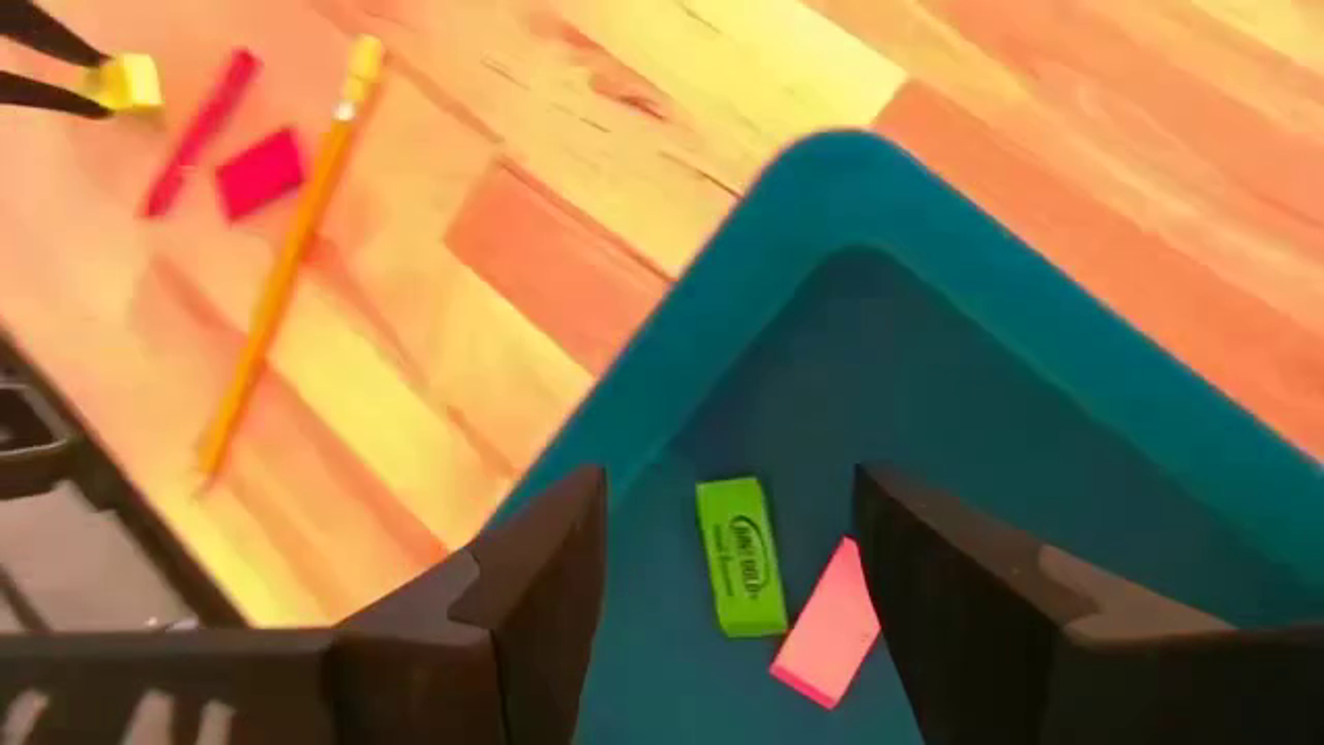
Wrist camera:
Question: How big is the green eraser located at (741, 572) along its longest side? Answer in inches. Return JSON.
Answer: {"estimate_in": 1.9}

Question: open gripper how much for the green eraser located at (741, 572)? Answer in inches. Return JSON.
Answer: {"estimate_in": 0.8}

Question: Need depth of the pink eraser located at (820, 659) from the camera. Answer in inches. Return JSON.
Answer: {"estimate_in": 7.8}

